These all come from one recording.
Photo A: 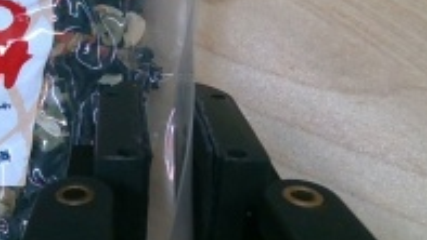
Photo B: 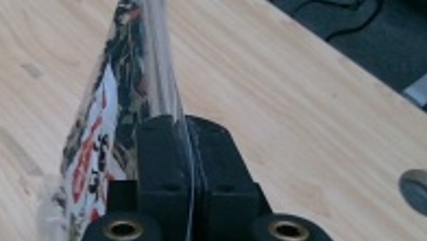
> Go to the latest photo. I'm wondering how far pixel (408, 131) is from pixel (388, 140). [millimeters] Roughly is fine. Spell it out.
twenty-six millimetres
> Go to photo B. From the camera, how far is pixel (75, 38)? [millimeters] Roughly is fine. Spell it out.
four hundred sixty millimetres
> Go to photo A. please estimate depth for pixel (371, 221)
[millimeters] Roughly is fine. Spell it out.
one hundred twenty-seven millimetres
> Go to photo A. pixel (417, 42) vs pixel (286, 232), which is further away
pixel (417, 42)
